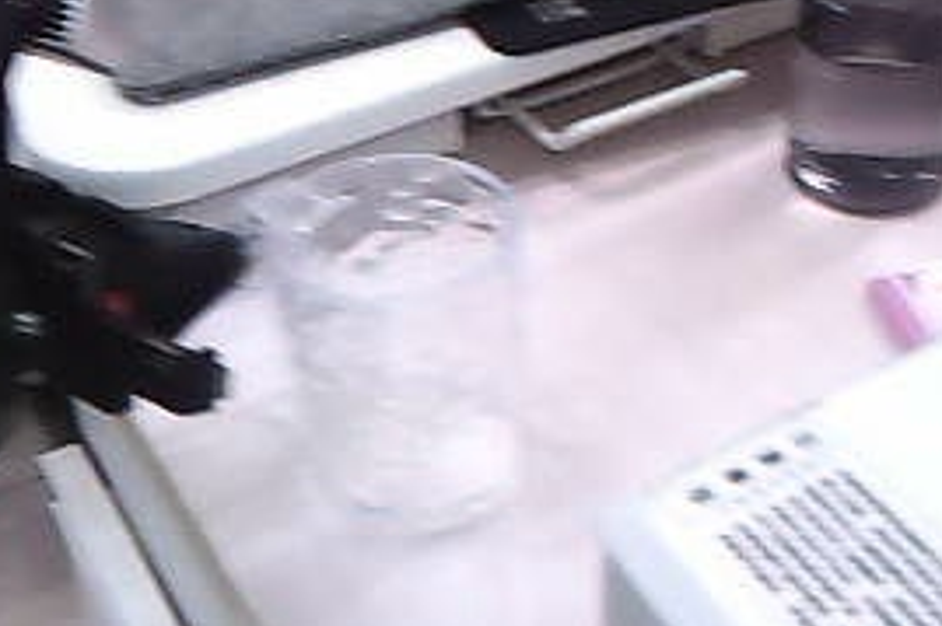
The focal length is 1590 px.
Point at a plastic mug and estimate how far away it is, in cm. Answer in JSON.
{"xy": [425, 414], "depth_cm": 48.6}
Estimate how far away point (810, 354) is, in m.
0.58
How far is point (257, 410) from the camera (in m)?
0.56
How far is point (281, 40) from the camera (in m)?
0.63
